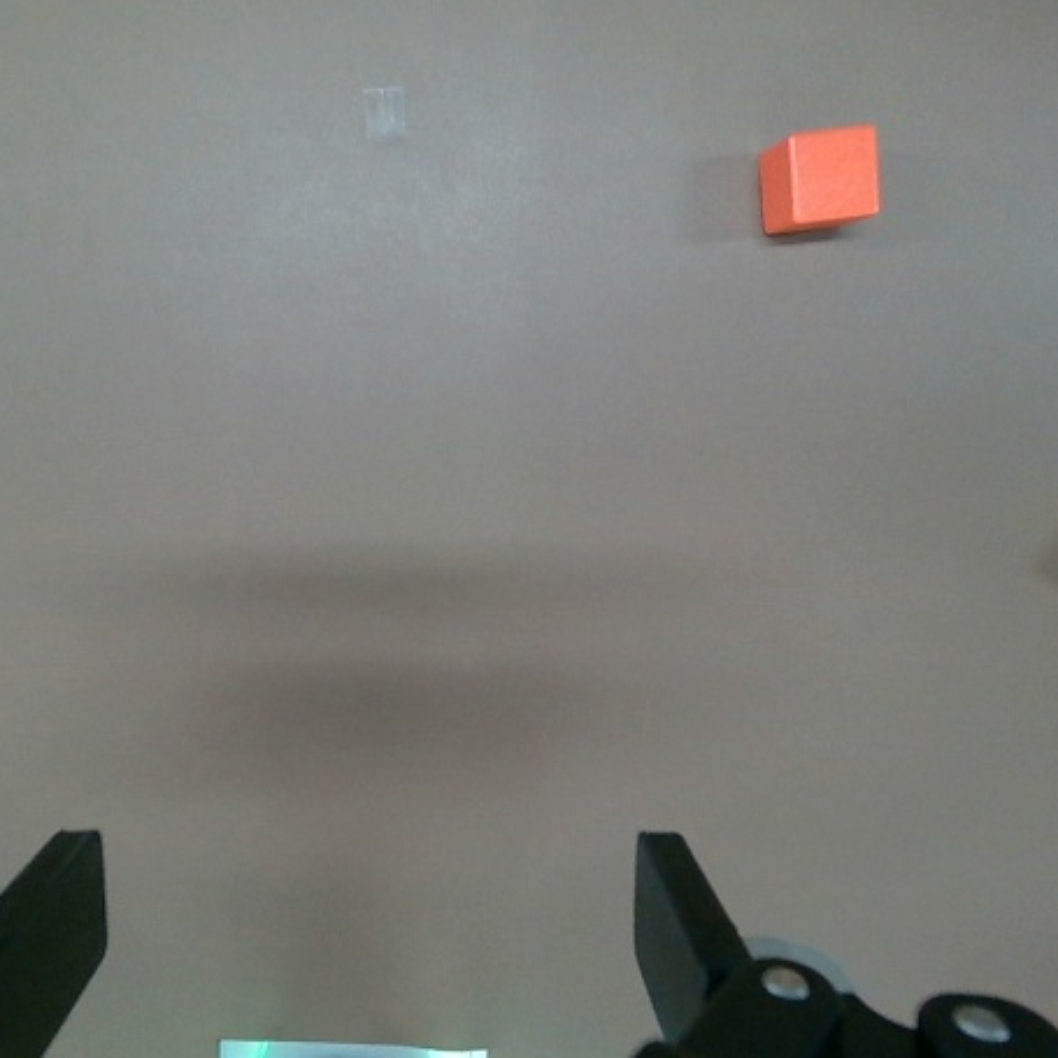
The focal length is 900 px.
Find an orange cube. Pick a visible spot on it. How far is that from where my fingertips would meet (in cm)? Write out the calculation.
Where the fingertips would meet: pixel (374, 851), depth ≈ 16.4 cm
Orange cube: pixel (819, 175), depth ≈ 50.7 cm
Ahead = object depth - fingertip depth = 50.7 - 16.4 = 34.3 cm
Right of the fingertips ≈ 23.1 cm
Down from the fingertips ≈ -25.2 cm
Straight-line distance = √(ahead² + right² + down²) = √(34.3² + 23.1² + (-25.2)²) = 48.4 cm
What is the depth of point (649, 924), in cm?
14.2
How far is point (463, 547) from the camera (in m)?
0.59
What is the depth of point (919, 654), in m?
0.61
